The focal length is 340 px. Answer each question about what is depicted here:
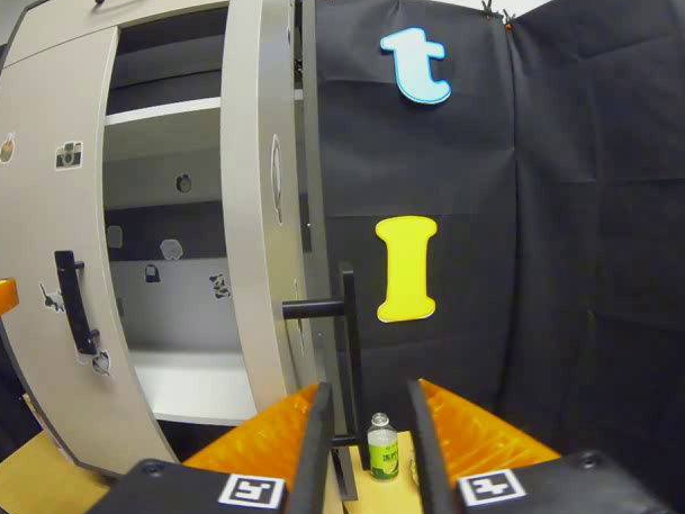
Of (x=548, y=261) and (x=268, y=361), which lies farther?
(x=548, y=261)

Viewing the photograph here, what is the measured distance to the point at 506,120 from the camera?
28.50 inches

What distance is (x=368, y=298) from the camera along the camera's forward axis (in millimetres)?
753

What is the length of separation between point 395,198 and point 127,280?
1.914 ft

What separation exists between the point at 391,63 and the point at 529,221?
0.536 meters

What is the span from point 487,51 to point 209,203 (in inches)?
31.29

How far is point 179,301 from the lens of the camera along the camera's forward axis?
573 mm

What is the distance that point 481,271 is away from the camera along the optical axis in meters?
0.792

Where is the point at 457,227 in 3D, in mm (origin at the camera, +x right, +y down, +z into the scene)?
(265, -75, 758)

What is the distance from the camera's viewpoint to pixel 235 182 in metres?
0.106

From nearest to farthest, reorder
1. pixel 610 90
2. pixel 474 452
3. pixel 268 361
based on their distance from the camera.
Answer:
pixel 474 452, pixel 268 361, pixel 610 90

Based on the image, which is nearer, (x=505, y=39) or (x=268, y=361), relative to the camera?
(x=268, y=361)

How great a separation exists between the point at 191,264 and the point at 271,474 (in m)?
0.548

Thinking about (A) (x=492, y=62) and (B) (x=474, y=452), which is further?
(A) (x=492, y=62)

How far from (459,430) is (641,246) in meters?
0.674

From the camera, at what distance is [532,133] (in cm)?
67.8

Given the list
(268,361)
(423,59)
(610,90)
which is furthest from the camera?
(423,59)

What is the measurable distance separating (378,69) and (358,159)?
0.801ft

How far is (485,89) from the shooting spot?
69.4 cm

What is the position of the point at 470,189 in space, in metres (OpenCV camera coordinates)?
(0.299, -0.178, 0.746)

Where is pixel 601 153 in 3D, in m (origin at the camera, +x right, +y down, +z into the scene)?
(0.547, -0.243, 0.525)

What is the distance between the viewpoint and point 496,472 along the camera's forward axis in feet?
0.210

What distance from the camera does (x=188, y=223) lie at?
547mm
